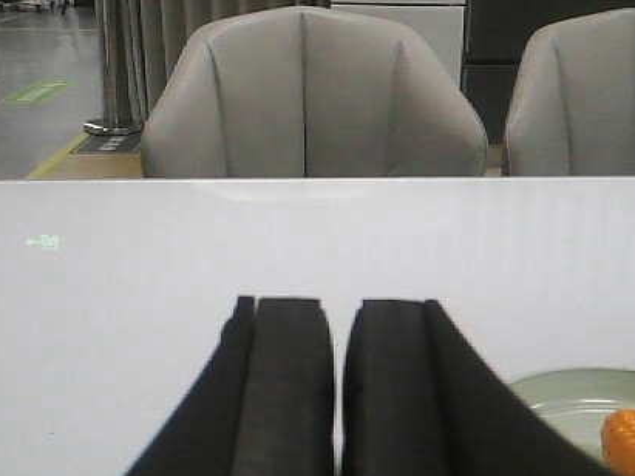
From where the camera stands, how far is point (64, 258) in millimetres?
668

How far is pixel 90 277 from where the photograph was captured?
2.092ft

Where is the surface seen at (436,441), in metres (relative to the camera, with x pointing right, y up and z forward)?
(0.013, -0.023, 0.088)

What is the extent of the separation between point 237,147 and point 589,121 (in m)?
0.55

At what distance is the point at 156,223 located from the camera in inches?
29.39

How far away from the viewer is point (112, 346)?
53.4 cm

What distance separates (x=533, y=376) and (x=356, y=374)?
36.8cm

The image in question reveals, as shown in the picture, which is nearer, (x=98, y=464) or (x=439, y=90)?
(x=98, y=464)

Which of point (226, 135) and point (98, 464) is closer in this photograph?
point (98, 464)

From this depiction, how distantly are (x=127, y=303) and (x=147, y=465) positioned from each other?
0.53m

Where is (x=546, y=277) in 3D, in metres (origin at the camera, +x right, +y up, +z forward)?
(0.191, -0.033, 0.634)

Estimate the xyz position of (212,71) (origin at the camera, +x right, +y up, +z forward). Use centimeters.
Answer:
(-15.3, 24.1, 109.1)

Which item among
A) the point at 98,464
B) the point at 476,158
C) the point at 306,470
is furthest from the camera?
the point at 476,158

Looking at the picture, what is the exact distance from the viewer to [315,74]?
114.8cm

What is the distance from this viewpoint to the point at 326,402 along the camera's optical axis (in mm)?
92

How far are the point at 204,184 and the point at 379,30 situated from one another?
0.45 m

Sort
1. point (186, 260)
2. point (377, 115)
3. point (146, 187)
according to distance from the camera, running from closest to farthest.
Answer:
point (186, 260) → point (146, 187) → point (377, 115)

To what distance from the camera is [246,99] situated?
1.12 m

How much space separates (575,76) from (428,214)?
1.717 feet

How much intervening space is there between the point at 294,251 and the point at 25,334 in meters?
0.23

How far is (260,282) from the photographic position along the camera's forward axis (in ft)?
2.06

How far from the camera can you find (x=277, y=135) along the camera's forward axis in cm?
114.7

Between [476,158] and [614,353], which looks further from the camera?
[476,158]
